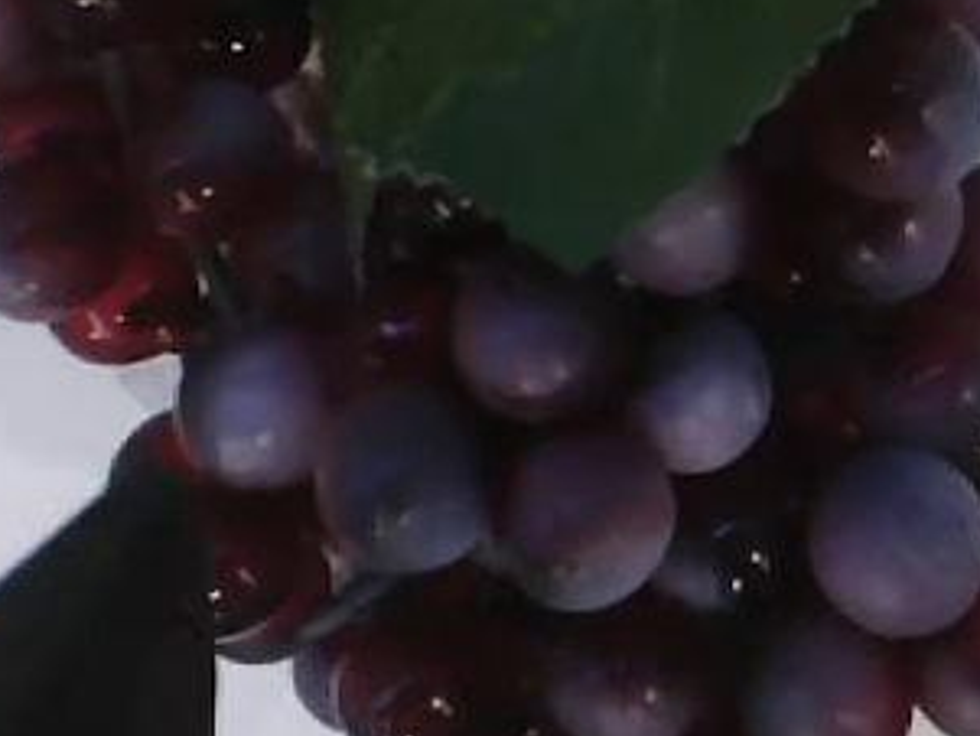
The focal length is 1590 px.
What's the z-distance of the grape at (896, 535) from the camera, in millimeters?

The grape at (896, 535) sits about 160 mm away.

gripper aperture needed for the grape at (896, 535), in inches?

0.7 in or so.

